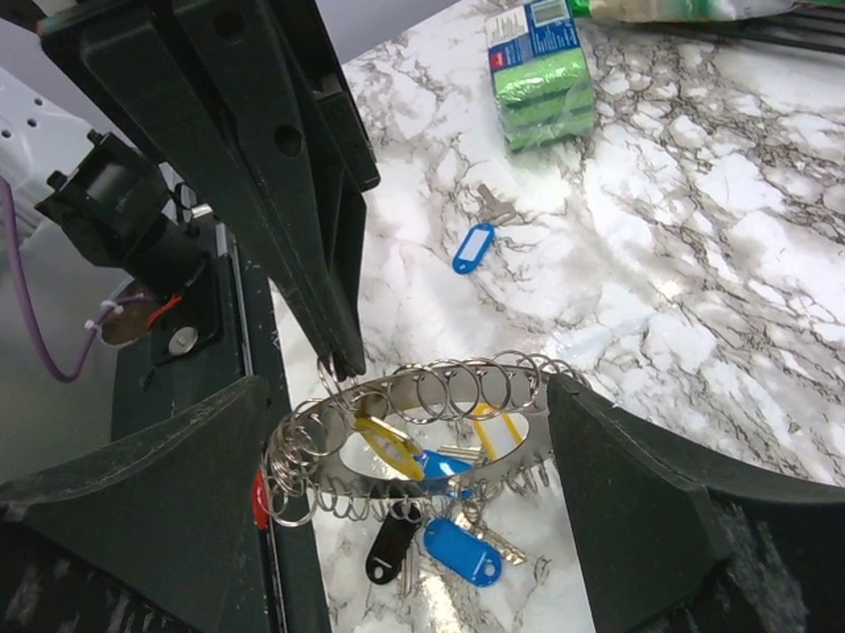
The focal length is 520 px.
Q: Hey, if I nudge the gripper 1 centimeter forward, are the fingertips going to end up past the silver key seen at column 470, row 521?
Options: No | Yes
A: No
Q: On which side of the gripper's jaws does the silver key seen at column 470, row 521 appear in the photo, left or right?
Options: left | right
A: right
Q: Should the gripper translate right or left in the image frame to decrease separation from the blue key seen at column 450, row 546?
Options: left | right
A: right
